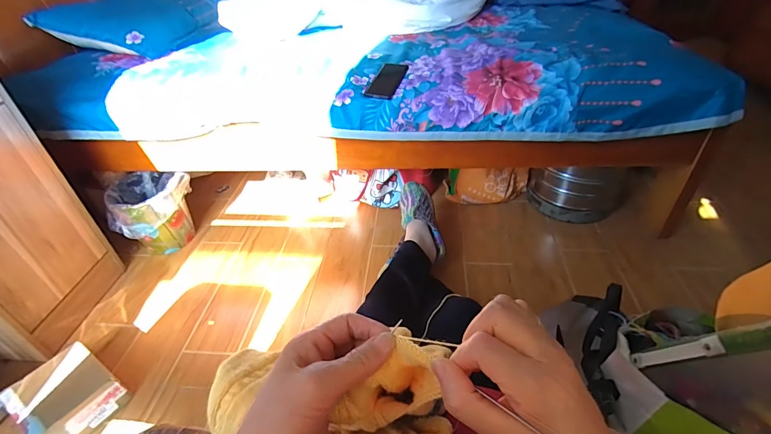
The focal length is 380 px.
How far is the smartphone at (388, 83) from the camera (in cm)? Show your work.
Opposite edges: (363, 95), (408, 66)
True size across the line of sight ≈ 15.0 cm
Size in pixels = √((408 − 363)² + (95 − 66)²) = 54 px
Distance = focal length × true size ÷ size in pixels = 380 × 15.0 ÷ 54 = 105.6 cm
